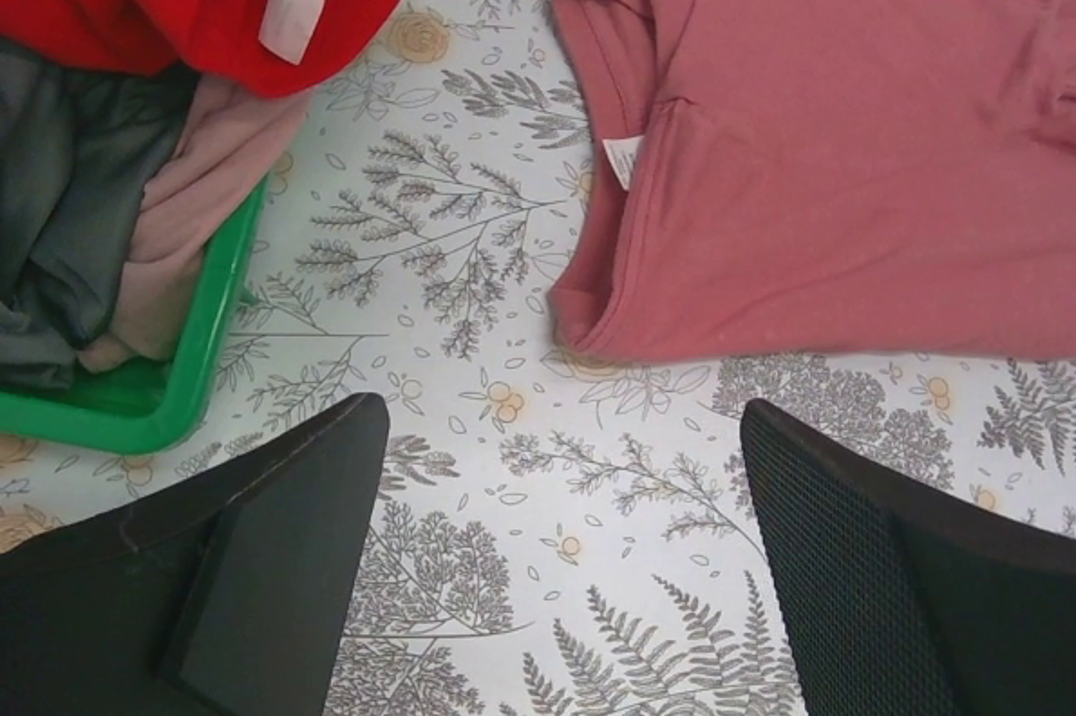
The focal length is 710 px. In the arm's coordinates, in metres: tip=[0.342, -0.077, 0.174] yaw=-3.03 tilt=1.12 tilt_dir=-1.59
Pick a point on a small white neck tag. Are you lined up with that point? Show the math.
Small white neck tag: pixel (295, 6)
Where the gripper would land, going straight down: (471, 452)
Offset right in the image ≈ -0.072 m
Offset up in the image ≈ 0.134 m
Image right, in the arm's axes = (cos(yaw), sin(yaw)) = (cos(-3.03), sin(-3.03)) = (-0.994, -0.111)
Image up, in the arm's axes = (-sin(yaw), cos(yaw)) = (0.111, -0.994)
Move = offset right * image right + offset up * image up = -0.072 * (-0.994, -0.111) + 0.134 * (0.111, -0.994) = (0.086, -0.125) m
Goal = tip + move = (0.342, -0.077) + (0.086, -0.125) = (0.428, -0.202) m
Length of the move = sqrt(0.086^2 + (-0.125)^2) = 0.152 m
Lined up (within 0.02 m)? 0.152 >= 0.02, so no
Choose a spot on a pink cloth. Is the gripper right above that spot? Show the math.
Pink cloth: pixel (894, 118)
Where the gripper would land, going straight down: (471, 452)
Offset right in the image ≈ 0.210 m
Offset up in the image ≈ 0.172 m
Image right, in the arm's axes = (cos(yaw), sin(yaw)) = (cos(-3.03), sin(-3.03)) = (-0.994, -0.111)
Image up, in the arm's axes = (-sin(yaw), cos(yaw)) = (0.111, -0.994)
Move = offset right * image right + offset up * image up = 0.210 * (-0.994, -0.111) + 0.172 * (0.111, -0.994) = (-0.190, -0.194) m
Goal = tip + move = (0.342, -0.077) + (-0.190, -0.194) = (0.152, -0.271) m
Length of the move = sqrt((-0.190)^2 + (-0.194)^2) = 0.272 m
Lined up (within 0.02 m)? 0.272 >= 0.02, so no
